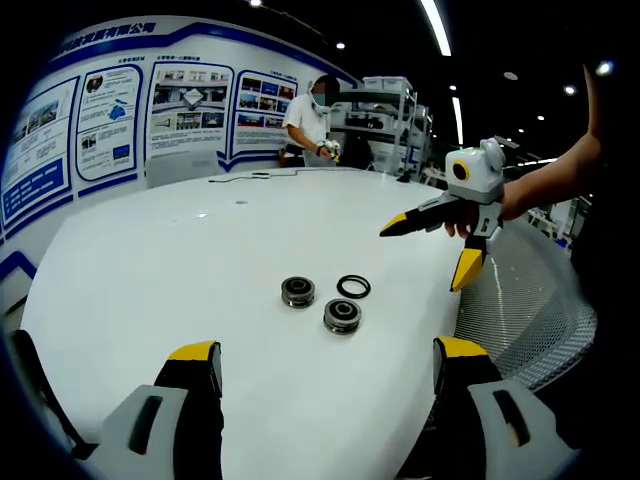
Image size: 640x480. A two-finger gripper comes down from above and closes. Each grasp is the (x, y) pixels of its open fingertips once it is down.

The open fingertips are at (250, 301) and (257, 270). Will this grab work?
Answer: No

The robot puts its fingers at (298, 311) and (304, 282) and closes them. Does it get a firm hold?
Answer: Yes

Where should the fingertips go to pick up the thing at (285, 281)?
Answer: [[273, 293], [322, 296]]

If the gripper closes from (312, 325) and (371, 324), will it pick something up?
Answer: Yes

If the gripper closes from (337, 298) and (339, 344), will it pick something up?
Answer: Yes

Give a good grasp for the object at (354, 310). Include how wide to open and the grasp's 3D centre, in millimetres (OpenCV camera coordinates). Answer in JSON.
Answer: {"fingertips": [[314, 313], [368, 324]], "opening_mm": 63, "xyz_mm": [20, 84, 230]}

